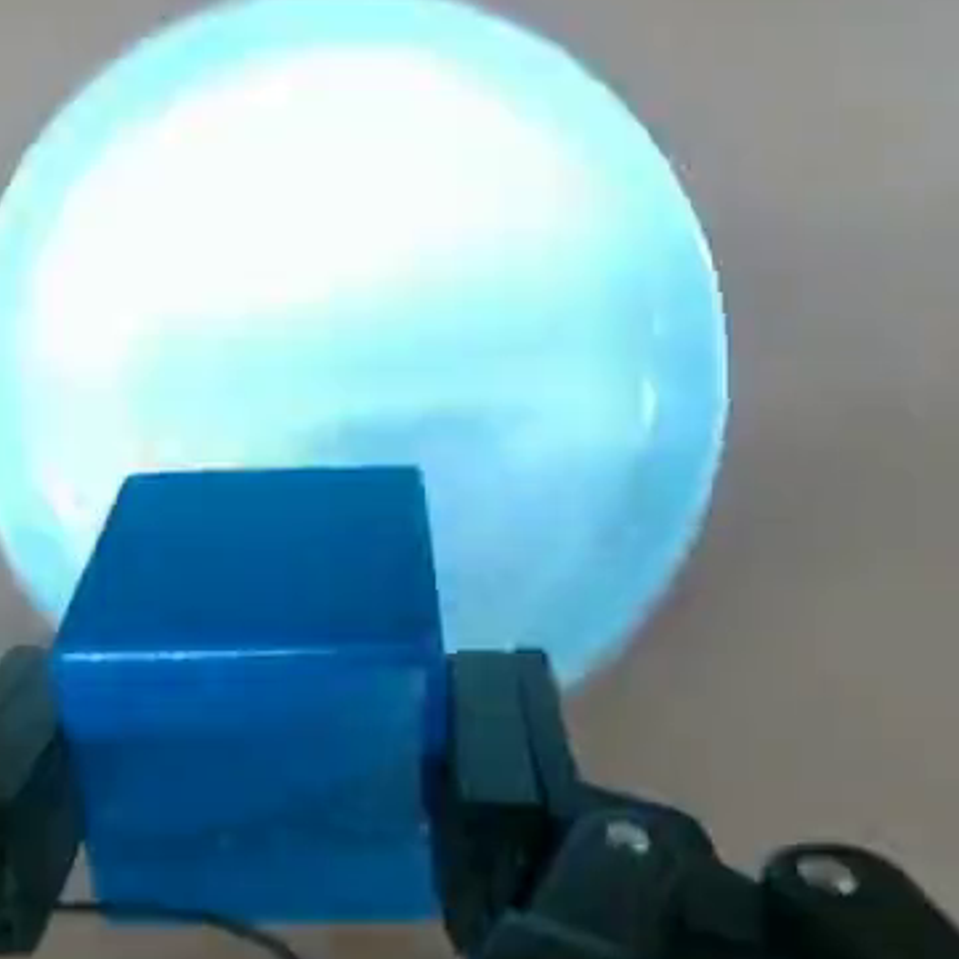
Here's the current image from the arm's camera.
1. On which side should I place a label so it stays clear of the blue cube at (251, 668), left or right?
right
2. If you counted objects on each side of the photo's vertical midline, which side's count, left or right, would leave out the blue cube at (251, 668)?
right
